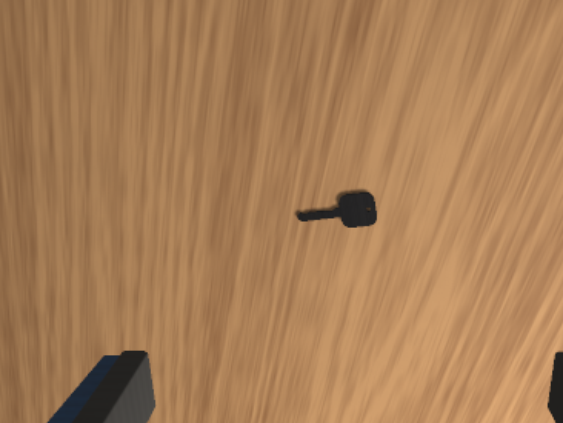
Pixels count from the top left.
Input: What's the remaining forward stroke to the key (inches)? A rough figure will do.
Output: 10 inches
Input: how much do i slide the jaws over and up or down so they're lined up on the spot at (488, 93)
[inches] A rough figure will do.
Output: Right 4 inches, then up 2 inches
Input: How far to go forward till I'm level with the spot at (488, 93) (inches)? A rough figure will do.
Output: 10 inches
